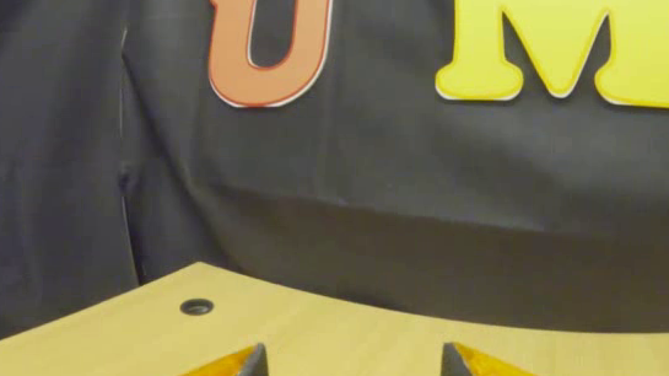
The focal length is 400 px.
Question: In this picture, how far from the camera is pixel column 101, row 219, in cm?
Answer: 83.0 cm.

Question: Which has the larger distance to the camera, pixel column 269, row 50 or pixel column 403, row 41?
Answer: Pixel column 269, row 50.

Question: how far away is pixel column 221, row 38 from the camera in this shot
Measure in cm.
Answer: 70.7 cm.

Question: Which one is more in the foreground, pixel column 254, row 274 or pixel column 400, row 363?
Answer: Pixel column 400, row 363.

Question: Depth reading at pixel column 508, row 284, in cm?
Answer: 48.2 cm.

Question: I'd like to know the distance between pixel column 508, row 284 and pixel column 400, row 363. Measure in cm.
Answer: 18.8 cm.

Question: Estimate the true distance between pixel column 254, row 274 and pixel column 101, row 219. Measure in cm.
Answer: 43.7 cm.

